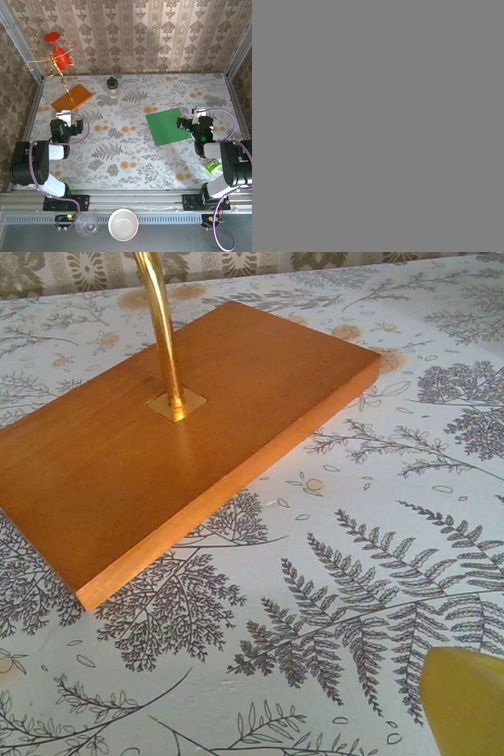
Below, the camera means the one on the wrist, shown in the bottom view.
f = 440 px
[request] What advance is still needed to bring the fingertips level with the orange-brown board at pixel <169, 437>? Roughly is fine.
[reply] The orange-brown board at pixel <169, 437> lies ahead of the gripper tips, along the gripper axis, by 6 inches.
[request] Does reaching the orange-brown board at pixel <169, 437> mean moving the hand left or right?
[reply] In the photo, the orange-brown board at pixel <169, 437> is found to the left of the gripper.
